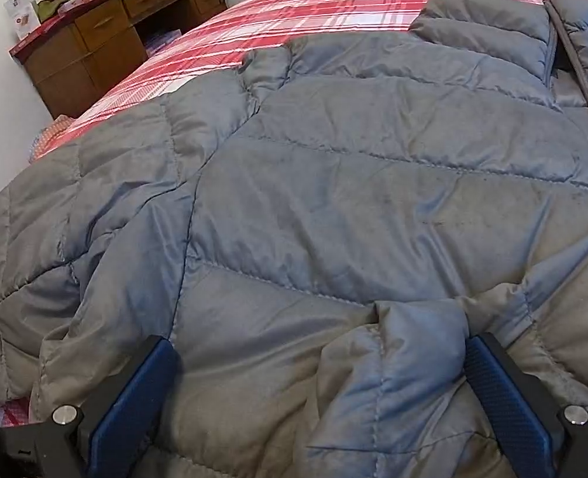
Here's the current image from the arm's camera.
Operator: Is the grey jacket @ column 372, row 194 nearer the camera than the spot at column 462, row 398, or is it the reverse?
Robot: I'd say the spot at column 462, row 398.
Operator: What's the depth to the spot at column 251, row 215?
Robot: Approximately 13.6 centimetres.
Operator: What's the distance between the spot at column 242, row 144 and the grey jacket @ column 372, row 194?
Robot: 7.0 centimetres
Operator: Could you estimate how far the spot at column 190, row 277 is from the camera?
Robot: Roughly 12.8 centimetres from the viewpoint.
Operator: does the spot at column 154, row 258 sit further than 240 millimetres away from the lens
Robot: no
